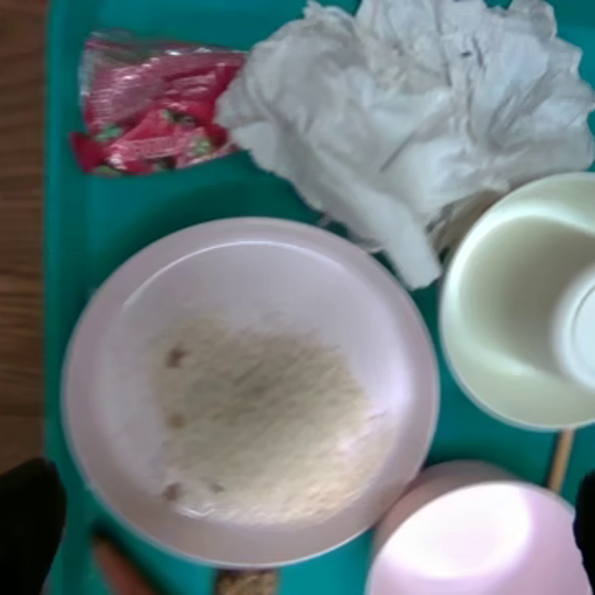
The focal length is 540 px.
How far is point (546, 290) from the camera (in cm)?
21.2
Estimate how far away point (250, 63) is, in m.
0.210
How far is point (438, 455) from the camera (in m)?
0.307
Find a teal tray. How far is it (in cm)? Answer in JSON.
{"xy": [109, 215], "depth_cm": 26.6}
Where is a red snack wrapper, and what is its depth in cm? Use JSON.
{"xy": [152, 83], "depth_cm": 23.0}
